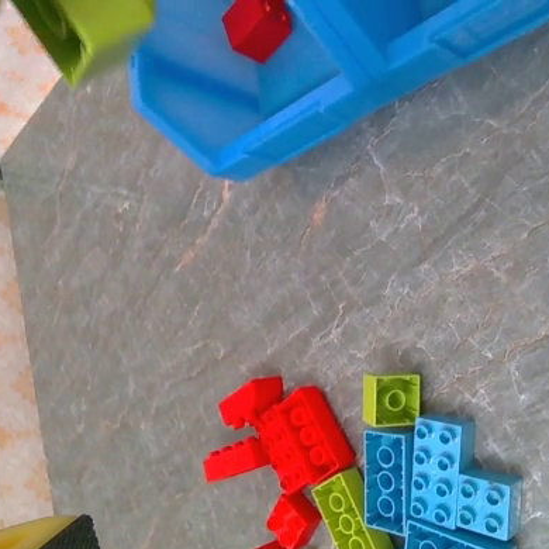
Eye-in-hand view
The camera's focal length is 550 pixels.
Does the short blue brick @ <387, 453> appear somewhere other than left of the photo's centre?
yes
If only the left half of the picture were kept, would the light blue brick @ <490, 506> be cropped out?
yes
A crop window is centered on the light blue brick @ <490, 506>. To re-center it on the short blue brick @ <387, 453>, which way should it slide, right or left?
left
